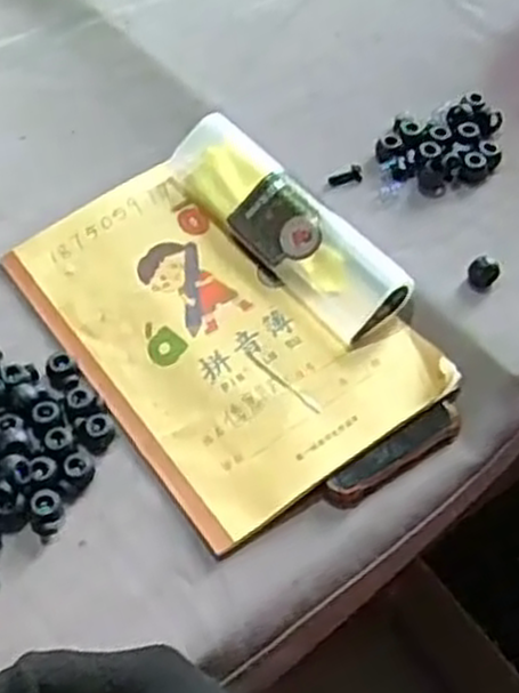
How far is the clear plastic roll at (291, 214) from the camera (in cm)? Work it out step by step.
Opposite edges: (190, 131), (385, 320)
True size ≈ 14.4 cm
Apparent size = √((385 − 190)² + (320 − 131)²) = 272 px
Focal length ≈ 890 px
Depth = focal length × true size ÷ apparent size = 890 × 14.4 ÷ 272 = 47.1 cm
